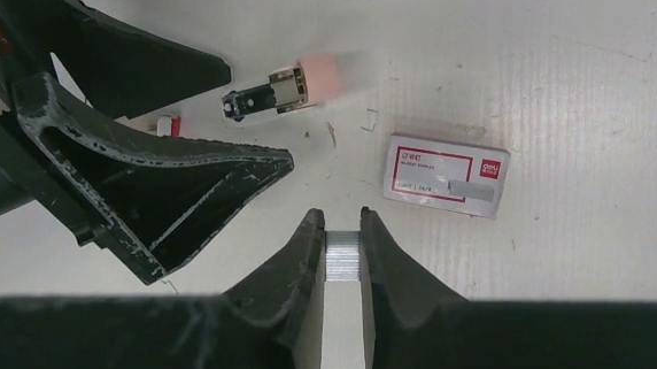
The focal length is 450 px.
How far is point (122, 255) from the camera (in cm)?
17.7
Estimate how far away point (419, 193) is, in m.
0.260
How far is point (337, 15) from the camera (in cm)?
26.7
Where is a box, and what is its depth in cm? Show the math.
Position in the image: (432, 174)
Endpoints: (387, 165), (503, 184)
Size in the image = √((503 - 387)² + (184 - 165)²) = 118 px
Actual size ≈ 6.6 cm
Distance = focal length × actual size / size in the image = 450 × 6.6 / 118 = 25.2 cm
